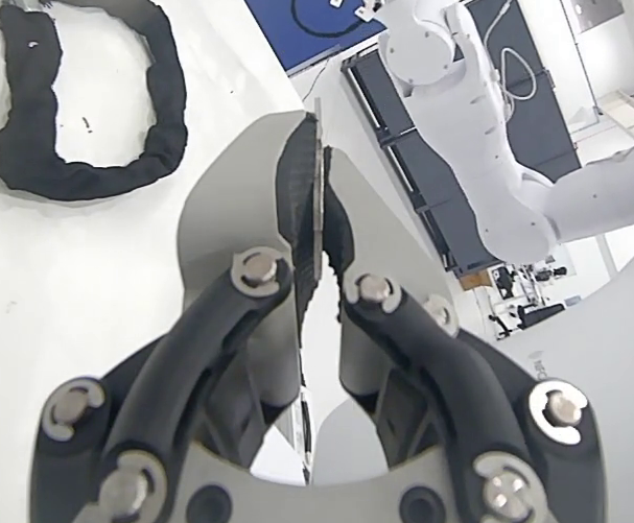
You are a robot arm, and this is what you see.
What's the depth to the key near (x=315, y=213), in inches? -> 4.8 in from the camera.
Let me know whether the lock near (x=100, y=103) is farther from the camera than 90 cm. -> No.
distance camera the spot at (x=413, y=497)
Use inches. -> That's 2.7 in.
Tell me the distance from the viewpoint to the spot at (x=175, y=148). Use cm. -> I'd say 37.6 cm.
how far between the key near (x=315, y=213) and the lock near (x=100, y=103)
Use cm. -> approx 29.4 cm
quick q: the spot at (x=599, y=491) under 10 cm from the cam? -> Yes.
